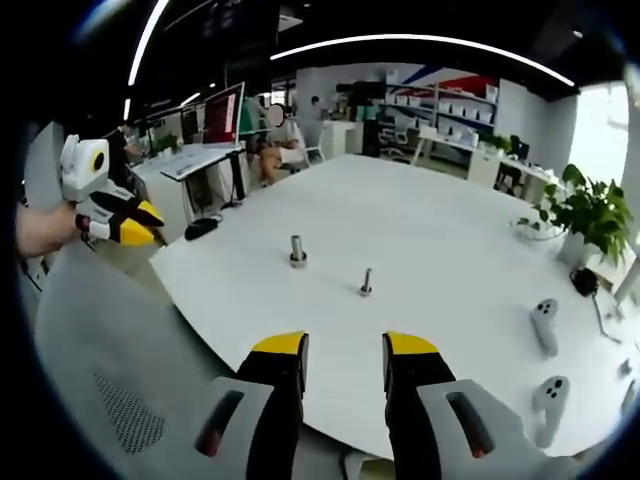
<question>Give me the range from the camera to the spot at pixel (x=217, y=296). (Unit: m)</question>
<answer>0.349 m</answer>
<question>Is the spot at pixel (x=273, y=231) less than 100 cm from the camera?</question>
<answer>yes</answer>
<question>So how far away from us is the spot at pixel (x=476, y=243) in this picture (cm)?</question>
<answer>49.0 cm</answer>
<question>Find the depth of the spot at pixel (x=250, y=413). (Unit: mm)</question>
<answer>43 mm</answer>
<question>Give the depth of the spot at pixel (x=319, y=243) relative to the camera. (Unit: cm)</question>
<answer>48.7 cm</answer>
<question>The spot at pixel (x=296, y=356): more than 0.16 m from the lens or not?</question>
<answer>no</answer>
